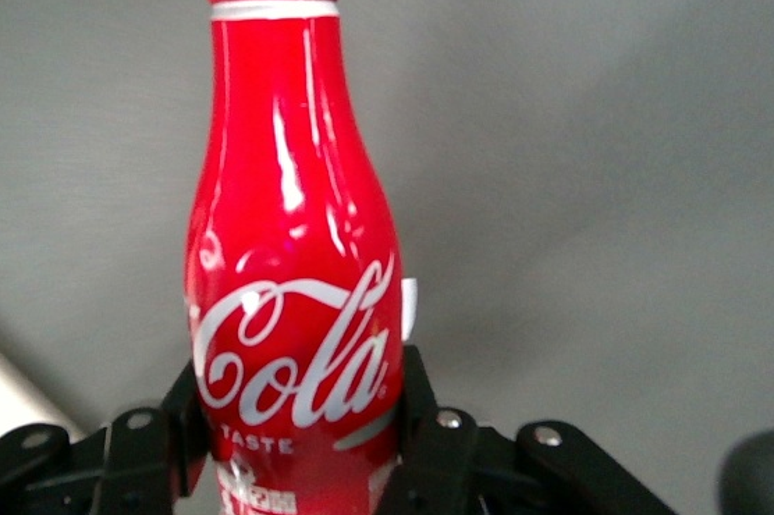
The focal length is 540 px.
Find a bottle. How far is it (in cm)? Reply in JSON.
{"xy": [293, 249], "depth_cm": 10.1}
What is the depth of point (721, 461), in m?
0.228
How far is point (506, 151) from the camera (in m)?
0.204
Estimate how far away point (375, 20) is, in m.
0.196
